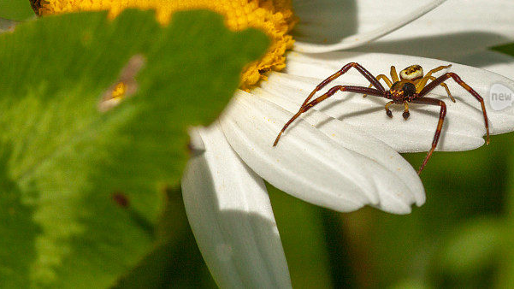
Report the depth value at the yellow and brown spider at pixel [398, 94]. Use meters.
around 0.061 m
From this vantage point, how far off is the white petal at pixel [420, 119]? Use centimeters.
around 6.0 cm
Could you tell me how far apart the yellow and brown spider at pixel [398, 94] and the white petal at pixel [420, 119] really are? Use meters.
around 0.002 m
